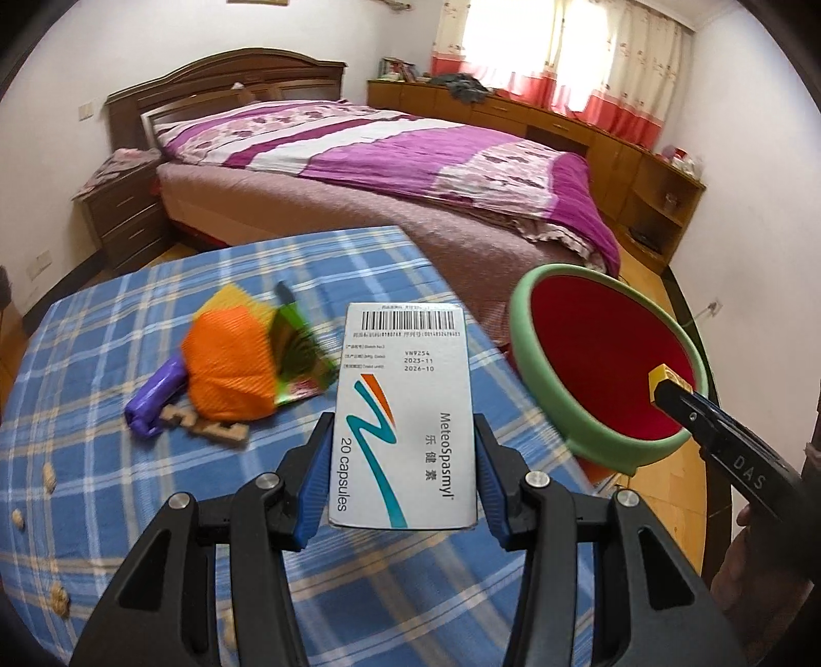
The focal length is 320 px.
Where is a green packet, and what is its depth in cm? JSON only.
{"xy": [306, 371], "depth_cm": 22.4}
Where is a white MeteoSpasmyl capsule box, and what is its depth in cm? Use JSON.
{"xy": [403, 464], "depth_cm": 9.8}
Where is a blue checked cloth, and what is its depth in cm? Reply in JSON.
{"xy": [374, 598], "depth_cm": 13.1}
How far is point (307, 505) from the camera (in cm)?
7.3
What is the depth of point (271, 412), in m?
0.195
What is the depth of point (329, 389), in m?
0.228
